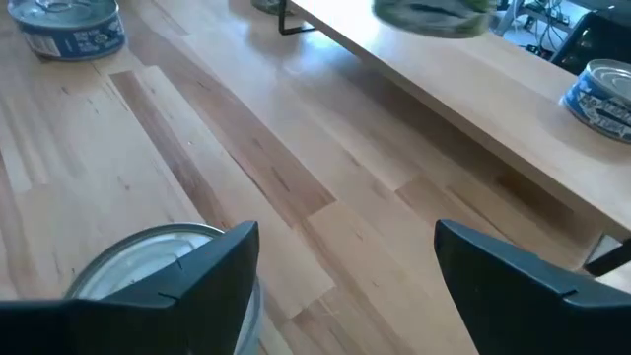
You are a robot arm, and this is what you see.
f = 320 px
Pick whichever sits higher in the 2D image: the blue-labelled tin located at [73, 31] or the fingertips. the blue-labelled tin located at [73, 31]
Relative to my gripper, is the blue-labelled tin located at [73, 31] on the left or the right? left
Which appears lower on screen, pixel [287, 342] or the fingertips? pixel [287, 342]
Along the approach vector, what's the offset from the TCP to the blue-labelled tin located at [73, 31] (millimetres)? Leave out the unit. 215
